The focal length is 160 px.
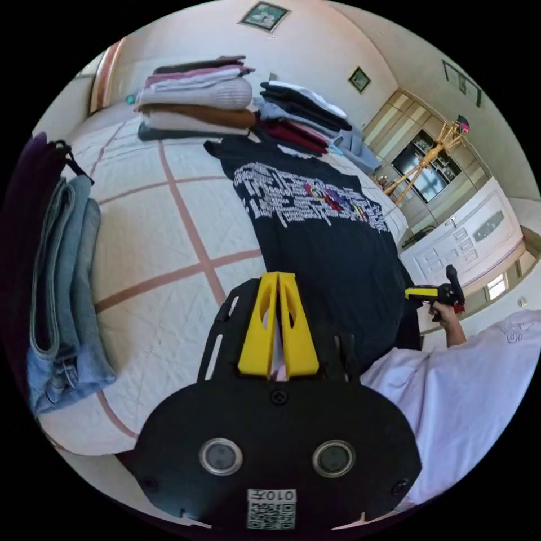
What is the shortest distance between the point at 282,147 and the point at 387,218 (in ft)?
2.060

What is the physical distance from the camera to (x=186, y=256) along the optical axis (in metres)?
0.195

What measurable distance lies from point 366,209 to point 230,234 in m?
0.554

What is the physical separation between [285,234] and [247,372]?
24.4cm

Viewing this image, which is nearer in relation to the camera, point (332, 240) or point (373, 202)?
point (332, 240)

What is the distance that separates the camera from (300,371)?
6.1cm

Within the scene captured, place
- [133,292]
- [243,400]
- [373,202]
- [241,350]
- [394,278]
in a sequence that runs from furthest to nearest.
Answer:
1. [373,202]
2. [394,278]
3. [133,292]
4. [241,350]
5. [243,400]

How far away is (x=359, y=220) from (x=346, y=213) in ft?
0.199

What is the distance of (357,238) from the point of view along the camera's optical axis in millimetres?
379

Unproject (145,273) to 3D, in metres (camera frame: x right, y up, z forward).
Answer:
(-0.164, 0.004, 0.163)

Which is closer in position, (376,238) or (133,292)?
(133,292)

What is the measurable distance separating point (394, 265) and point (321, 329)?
52.8cm

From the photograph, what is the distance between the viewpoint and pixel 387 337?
12.16 inches

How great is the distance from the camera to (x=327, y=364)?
6.2cm

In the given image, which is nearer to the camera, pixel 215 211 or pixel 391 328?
pixel 215 211

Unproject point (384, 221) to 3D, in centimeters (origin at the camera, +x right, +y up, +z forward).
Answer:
(48.2, 23.9, 56.1)

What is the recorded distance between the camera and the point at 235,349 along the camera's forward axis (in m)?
0.069

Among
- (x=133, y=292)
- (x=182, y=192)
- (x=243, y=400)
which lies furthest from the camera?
(x=182, y=192)

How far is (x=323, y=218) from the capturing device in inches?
13.74

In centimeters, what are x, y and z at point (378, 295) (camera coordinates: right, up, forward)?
(25.9, -4.7, 33.6)

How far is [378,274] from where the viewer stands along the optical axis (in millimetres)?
368

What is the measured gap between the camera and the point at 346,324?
0.263 meters

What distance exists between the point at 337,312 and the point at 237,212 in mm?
253
